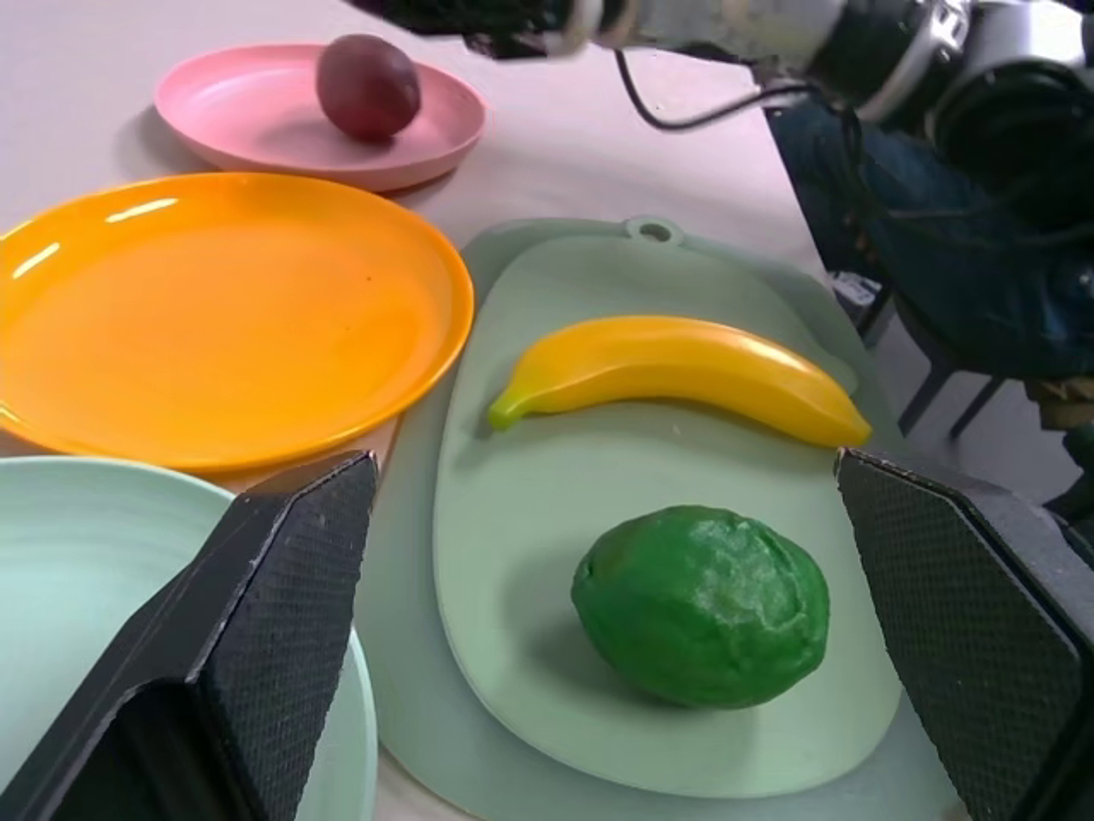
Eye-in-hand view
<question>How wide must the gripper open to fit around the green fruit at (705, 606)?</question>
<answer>around 6.6 cm</answer>
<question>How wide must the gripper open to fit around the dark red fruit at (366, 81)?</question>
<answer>around 6.0 cm</answer>
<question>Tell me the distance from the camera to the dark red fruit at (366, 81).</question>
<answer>around 39.1 cm</answer>
